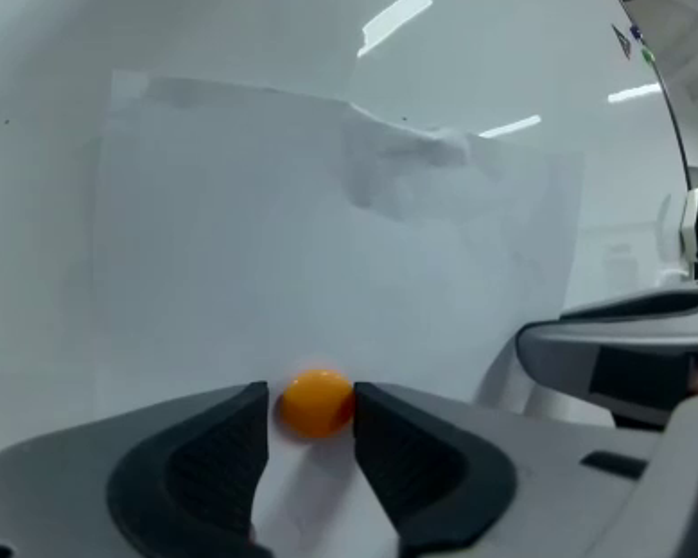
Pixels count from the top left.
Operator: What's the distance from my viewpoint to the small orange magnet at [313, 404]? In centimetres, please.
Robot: The camera is 10.2 centimetres from the small orange magnet at [313, 404].
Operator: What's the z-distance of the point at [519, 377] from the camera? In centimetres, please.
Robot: Looks like 13.4 centimetres.
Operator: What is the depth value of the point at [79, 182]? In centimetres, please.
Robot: 7.4 centimetres from the camera.
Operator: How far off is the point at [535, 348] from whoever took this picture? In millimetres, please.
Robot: Somewhere near 116 millimetres.
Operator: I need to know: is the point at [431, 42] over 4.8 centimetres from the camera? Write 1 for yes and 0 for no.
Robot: 1
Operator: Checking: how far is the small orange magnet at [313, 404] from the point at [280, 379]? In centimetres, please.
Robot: roughly 1.6 centimetres
